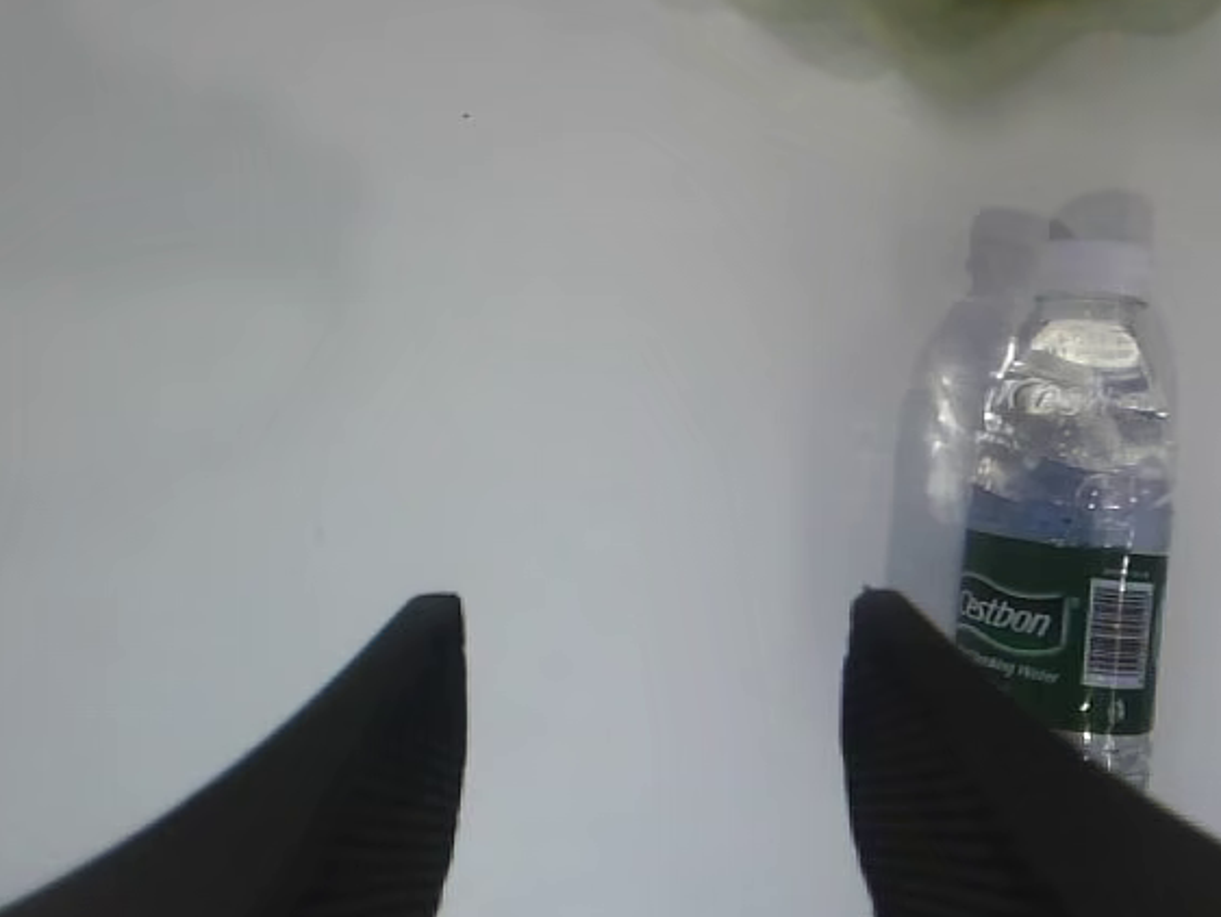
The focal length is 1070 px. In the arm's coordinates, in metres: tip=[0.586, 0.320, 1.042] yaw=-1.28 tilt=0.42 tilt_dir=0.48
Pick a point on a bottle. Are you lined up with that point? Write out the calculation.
Bottle: at (1070, 526)
Going straight down, the gripper lands at: (702, 510)
Gap right in the picture ≈ 0.109 m
Gap up in the picture ≈ 0.001 m
Picture right, in the arm's axes = (cos(yaw), sin(yaw)) = (cos(-1.28), sin(-1.28)) = (0.287, -0.958)
Picture up, in the arm's axes = (-sin(yaw), cos(yaw)) = (0.958, 0.287)
Move = gap right × picture right + gap up × picture up = 0.109 × (0.287, -0.958) + 0.001 × (0.958, 0.287) = (0.032, -0.104) m
New position = tip + move = (0.586, 0.320) + (0.032, -0.104) = (0.618, 0.216) m
Distance to move = √(0.032² + (-0.104)²) = 0.109 m
Lined up (within 0.02 m)? 0.109 ≥ 0.02, so no
